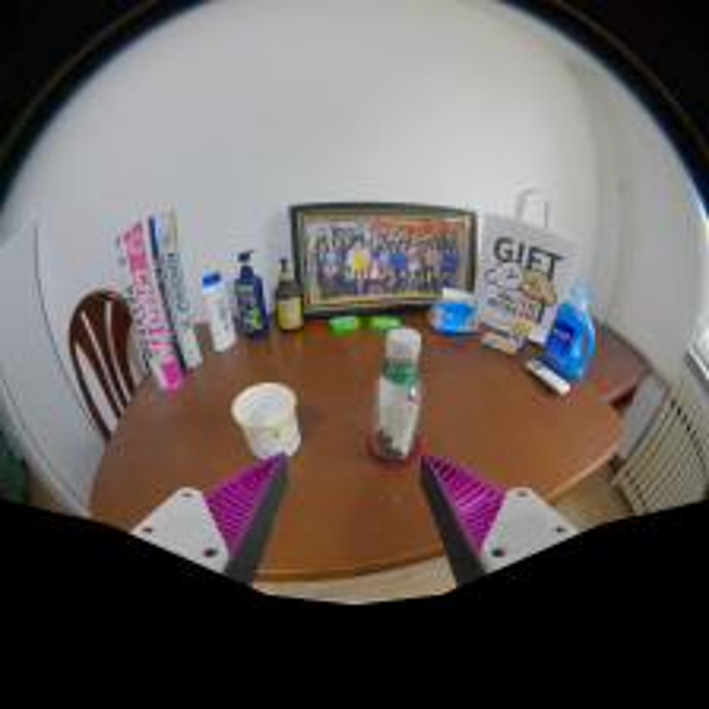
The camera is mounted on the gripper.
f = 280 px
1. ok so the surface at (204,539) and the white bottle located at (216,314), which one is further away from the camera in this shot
The white bottle located at (216,314)
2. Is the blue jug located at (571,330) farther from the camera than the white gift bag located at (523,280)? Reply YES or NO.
NO
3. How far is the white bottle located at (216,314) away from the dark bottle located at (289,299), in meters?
Roughly 0.197 m
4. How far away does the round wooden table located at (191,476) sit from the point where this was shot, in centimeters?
Roughly 35.6 cm
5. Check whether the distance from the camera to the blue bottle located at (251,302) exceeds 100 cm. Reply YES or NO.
NO
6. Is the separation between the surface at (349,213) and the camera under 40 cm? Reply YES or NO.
NO
